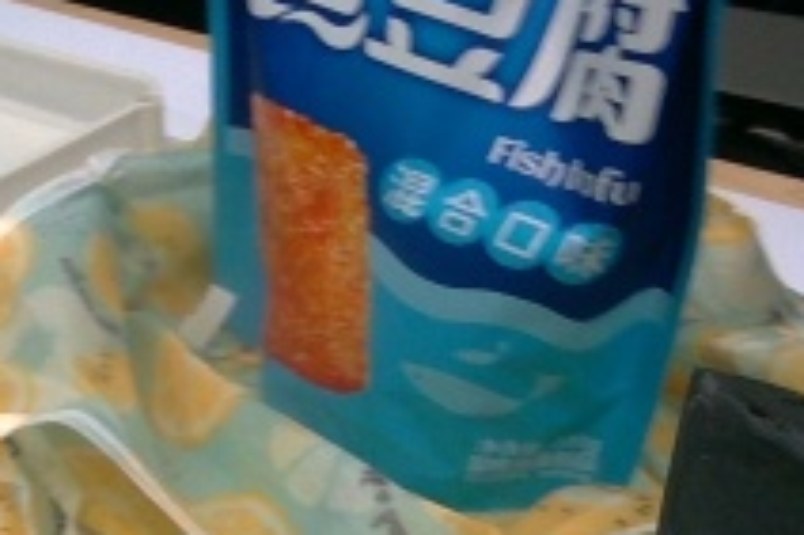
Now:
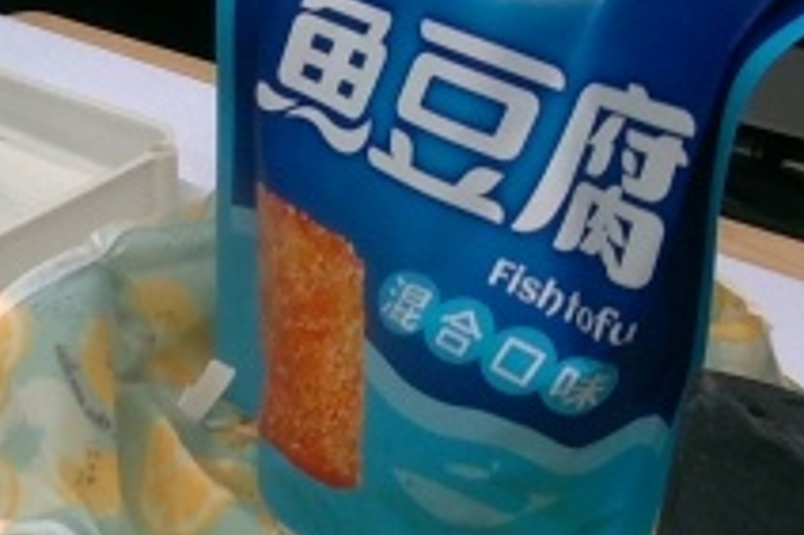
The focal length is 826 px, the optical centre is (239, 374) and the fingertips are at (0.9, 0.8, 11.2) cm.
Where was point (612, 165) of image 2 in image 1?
[608, 27]
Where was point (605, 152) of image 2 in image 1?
[600, 16]
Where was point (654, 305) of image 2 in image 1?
[655, 161]
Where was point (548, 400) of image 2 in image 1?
[553, 270]
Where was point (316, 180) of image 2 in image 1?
[313, 81]
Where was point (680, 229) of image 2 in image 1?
[679, 78]
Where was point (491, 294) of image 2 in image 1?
[492, 172]
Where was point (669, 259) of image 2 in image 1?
[671, 110]
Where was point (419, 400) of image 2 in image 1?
[424, 287]
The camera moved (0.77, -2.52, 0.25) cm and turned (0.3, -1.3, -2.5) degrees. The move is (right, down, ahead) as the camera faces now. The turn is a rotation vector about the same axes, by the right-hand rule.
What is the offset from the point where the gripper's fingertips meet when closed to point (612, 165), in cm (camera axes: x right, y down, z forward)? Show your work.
In image 1: (608, 27)
Lens distortion: small
Corrected for the turn = (608, 27) rotated by (-0.3, 1.3, 2.5) degrees = (645, 45)
Disparity in y = 45 − 165 = -120 px
Pixels from centre = 45 − 374 = -329 px
Depth = (focal length × move down − pixels from centre × move ahead) / disparity = (826 × (-2.52) − (-329) × 0.25) / (-120) = (-2081.52 − (-82.25)) / (-120) = -1999.27 / (-120) = 16.7 cm
Right of the camera = (x − centre x) × depth / focal length = (612 − 239) × 16.7 / 826 = 7.5 cm
Down from the camera = (y − centre y) × depth / focal length = (165 − 374) × 16.7 / 826 = -4.2 cm
From the fingertips = (right, down, depth) − fingertips = (7.5, -4.2, 16.7) − (0.9, 0.8, 11.2) = (6.6, -5.0, 5.5) cm
If I closed now, would that point be between the fingertips? no
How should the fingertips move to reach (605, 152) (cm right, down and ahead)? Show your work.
In image 1: (600, 16)
Lens distortion: small
Corrected for the turn = (600, 16) rotated by (-0.3, 1.3, 2.5) degrees = (637, 34)
Disparity in y = 34 − 152 = -118 px
Pixels from centre = 34 − 374 = -340 px
Depth = (focal length × move down − pixels from centre × move ahead) / disparity = (826 × (-2.52) − (-340) × 0.25) / (-118) = (-2081.52 − (-85)) / (-118) = -1996.52 / (-118) = 16.9 cm
Right of the camera = (x − centre x) × depth / focal length = (605 − 239) × 16.9 / 826 = 7.5 cm
Down from the camera = (y − centre y) × depth / focal length = (152 − 374) × 16.9 / 826 = -4.5 cm
From the fingertips = (right, down, depth) − fingertips = (7.5, -4.5, 16.9) − (0.9, 0.8, 11.2) = (6.6, -5.3, 5.7) cm
If I closed now, would that point be between the fingertips? no
